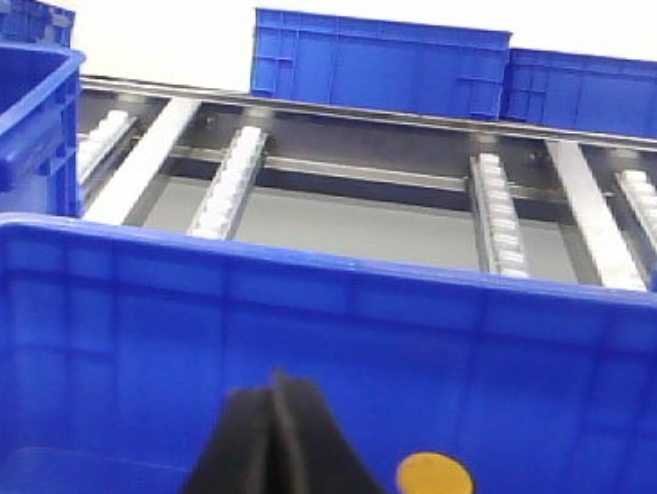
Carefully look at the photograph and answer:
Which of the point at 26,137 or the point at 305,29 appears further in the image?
the point at 305,29

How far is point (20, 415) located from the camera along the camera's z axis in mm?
528

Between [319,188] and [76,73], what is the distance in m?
0.44

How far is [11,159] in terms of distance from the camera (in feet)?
1.98

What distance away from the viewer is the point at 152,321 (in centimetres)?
49.4

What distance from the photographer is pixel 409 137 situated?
110.6 cm

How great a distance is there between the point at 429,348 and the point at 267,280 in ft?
0.31

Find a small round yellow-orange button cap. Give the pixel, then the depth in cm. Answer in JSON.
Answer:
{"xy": [436, 482], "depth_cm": 45.2}

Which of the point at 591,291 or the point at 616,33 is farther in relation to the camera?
the point at 616,33

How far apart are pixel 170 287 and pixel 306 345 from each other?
82mm

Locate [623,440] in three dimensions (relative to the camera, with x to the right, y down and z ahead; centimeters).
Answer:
(16.0, 10.5, 50.1)

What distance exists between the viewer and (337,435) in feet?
0.32

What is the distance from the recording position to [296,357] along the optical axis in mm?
496

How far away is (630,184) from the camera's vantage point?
41.71 inches

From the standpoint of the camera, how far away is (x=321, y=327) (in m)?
0.48

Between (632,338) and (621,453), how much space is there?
0.241 ft

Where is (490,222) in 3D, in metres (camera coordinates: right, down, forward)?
(0.169, -0.026, 0.940)
